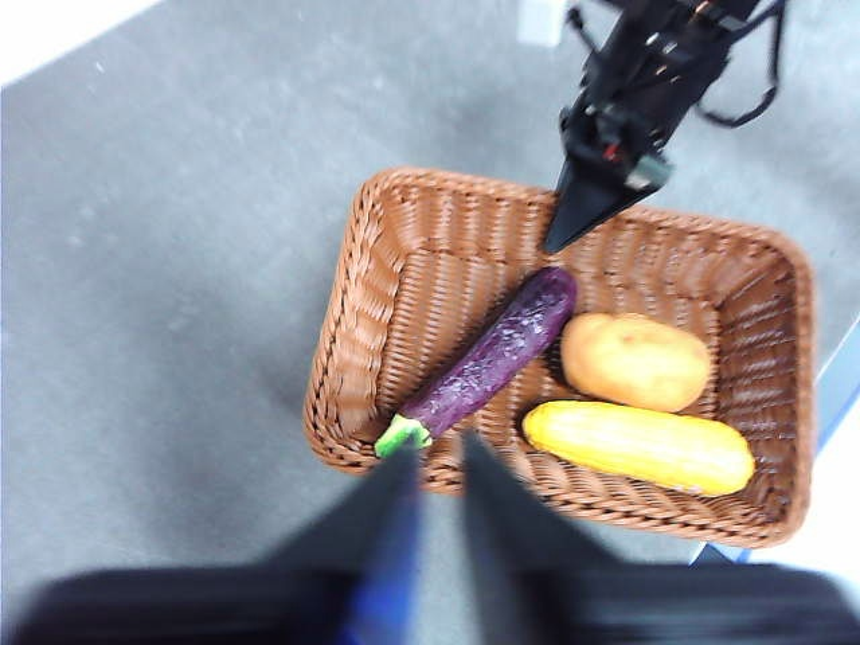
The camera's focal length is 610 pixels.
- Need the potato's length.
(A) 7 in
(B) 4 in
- (B)
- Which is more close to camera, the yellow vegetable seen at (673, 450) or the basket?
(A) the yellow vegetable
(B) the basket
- (A)
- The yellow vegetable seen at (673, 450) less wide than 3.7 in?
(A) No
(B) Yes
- (B)
